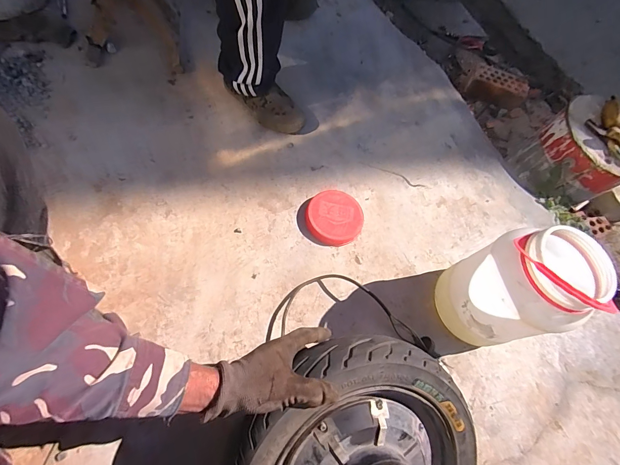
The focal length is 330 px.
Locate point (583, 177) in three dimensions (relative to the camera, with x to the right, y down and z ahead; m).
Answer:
(0.761, -0.154, 0.916)

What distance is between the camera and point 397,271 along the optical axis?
0.732 meters

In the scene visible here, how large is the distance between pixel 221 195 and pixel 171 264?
18.8 centimetres

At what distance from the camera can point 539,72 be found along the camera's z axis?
1445mm

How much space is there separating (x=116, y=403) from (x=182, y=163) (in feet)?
1.821

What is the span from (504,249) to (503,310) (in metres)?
0.098

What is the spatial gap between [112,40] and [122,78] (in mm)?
106

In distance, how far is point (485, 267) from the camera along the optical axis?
0.562 metres

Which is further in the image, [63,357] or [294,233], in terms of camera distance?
[294,233]

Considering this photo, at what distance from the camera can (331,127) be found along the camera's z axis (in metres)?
0.886

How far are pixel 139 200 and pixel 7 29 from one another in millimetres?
577

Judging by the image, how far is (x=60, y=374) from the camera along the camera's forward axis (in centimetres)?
29.4

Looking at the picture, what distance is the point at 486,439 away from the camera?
2.020ft

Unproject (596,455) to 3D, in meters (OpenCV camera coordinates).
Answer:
(0.563, 0.439, 0.646)

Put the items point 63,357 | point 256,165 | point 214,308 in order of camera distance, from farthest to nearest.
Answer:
point 256,165 > point 214,308 > point 63,357

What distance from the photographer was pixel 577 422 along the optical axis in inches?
26.25

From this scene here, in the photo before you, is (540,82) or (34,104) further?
(540,82)

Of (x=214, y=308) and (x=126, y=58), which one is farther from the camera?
(x=126, y=58)

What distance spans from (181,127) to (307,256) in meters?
0.439

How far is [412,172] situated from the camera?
0.865m

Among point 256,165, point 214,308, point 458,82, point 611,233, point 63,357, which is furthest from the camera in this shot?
point 458,82

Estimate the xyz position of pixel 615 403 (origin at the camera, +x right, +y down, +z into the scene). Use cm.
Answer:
(65.2, 36.5, 70.1)

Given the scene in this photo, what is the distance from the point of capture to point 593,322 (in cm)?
77.7
